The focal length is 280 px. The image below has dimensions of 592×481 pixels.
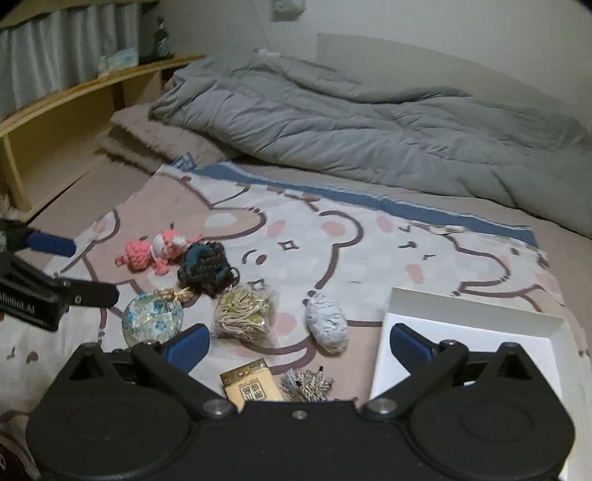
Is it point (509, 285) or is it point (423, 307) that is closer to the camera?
point (423, 307)

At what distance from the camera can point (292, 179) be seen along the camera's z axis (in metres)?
0.705

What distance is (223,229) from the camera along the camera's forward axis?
20.36 inches

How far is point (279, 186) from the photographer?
24.50 inches

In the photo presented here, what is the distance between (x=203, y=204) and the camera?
58.3cm

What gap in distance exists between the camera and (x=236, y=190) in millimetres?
611

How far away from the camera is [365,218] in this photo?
0.535m

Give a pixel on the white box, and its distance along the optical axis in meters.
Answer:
[481, 315], 0.321 meters

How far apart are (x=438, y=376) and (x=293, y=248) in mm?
413

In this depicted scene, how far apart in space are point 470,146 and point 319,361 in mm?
700

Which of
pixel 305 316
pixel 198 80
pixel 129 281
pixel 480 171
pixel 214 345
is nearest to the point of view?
pixel 214 345

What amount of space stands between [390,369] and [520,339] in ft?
0.753

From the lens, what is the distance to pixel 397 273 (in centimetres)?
42.9

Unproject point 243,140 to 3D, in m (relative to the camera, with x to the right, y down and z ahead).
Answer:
(-0.144, -0.275, 0.725)

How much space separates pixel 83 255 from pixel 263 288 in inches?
14.95

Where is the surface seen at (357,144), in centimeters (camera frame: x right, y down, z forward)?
(16.1, -25.4, 70.1)

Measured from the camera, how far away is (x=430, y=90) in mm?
848

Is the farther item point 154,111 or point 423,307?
point 154,111
